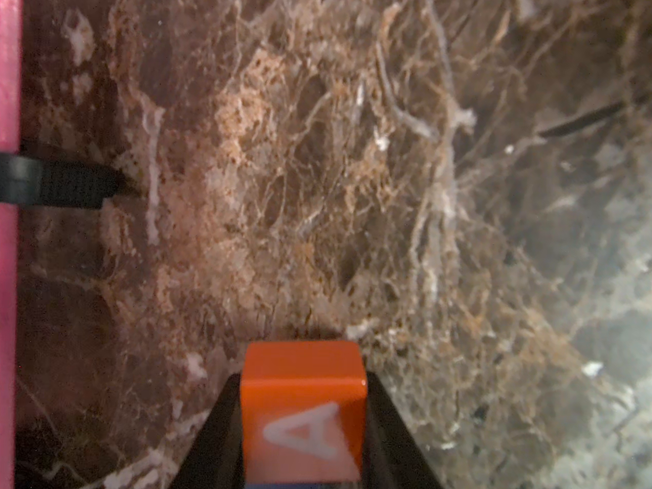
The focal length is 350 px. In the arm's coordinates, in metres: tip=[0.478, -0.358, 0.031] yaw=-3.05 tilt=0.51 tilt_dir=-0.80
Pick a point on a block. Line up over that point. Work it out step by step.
Block: at (303, 379)
Going straight down, the gripper lands at: (304, 392)
Offset right in the image: about 0.004 m
Offset up in the image: about 0.011 m
Image right, in the arm's axes = (cos(yaw), sin(yaw)) = (cos(-3.05), sin(-3.05)) = (-0.996, -0.091)
Image up, in the arm's axes = (-sin(yaw), cos(yaw)) = (0.091, -0.996)
Move = offset right * image right + offset up * image up = 0.004 * (-0.996, -0.091) + 0.011 * (0.091, -0.996) = (-0.003, -0.011) m
New position = tip + move = (0.478, -0.358) + (-0.003, -0.011) = (0.475, -0.369) m
Distance to move = sqrt((-0.003)^2 + (-0.011)^2) = 0.011 m
Lined up before the move (within 0.02 m)? 0.011 < 0.02, so yes
